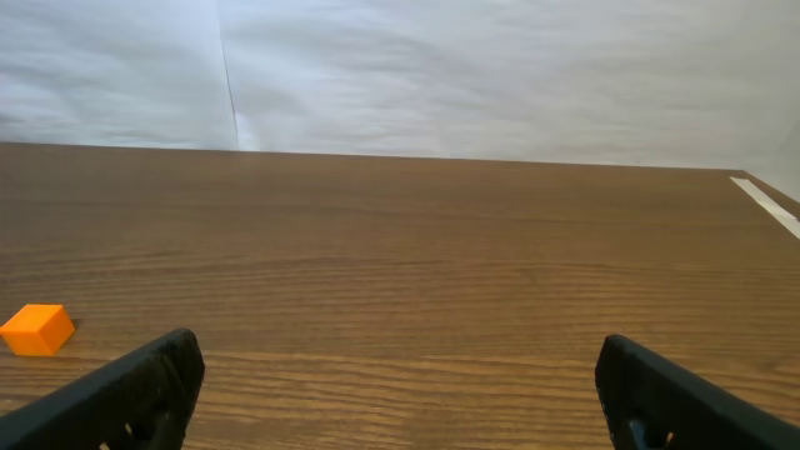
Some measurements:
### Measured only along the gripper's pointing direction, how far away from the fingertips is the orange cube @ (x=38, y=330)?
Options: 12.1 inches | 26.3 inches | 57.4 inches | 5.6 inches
5.6 inches

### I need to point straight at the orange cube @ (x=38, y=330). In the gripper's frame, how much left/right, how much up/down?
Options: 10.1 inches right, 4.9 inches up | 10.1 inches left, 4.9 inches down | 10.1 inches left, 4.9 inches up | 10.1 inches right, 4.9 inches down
10.1 inches left, 4.9 inches down

